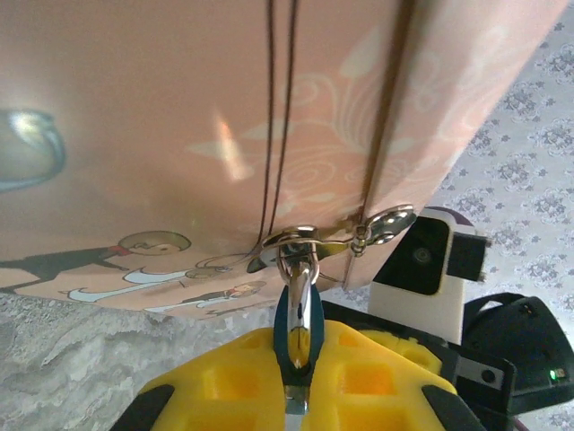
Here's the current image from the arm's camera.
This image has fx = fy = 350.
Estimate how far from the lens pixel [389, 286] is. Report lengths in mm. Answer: 194
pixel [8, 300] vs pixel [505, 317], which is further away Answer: pixel [505, 317]
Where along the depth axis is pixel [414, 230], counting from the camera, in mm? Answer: 180
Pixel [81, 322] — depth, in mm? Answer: 163
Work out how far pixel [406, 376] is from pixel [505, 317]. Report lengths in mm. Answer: 206
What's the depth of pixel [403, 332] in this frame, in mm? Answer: 172
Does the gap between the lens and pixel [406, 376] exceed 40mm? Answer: yes
